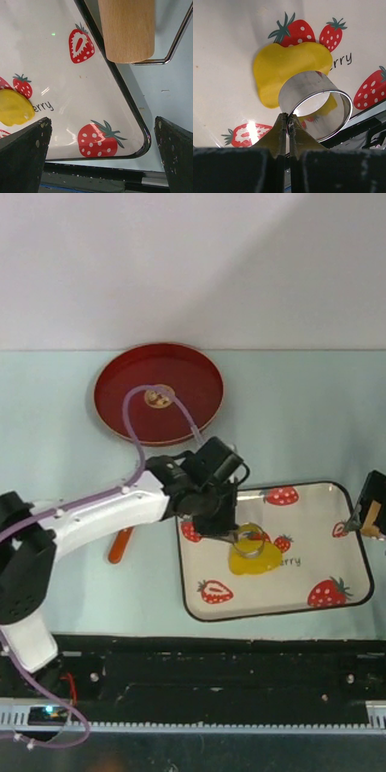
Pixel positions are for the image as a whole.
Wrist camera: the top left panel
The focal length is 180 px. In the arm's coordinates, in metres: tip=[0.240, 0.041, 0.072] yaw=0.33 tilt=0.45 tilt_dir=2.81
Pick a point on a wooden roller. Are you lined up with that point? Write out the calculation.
Wooden roller: at (129, 28)
Spot straight below the gripper: (120, 88)
Offset right in the image ≈ 0.012 m
Offset up in the image ≈ 0.070 m
Image right, in the arm's axes = (cos(yaw), sin(yaw)) = (cos(0.33), sin(0.33)) = (0.946, 0.324)
Image up, in the arm's axes = (-sin(yaw), cos(yaw)) = (-0.324, 0.946)
Move = offset right · image right + offset up · image up = 0.012 · (0.946, 0.324) + 0.070 · (-0.324, 0.946) = (-0.011, 0.070) m
Target = tip + move = (0.240, 0.041) + (-0.011, 0.070) = (0.229, 0.111) m
Distance to move = √((-0.011)² + 0.070²) = 0.071 m
Lined up (within 0.02 m)? 0.071 ≥ 0.02, so no
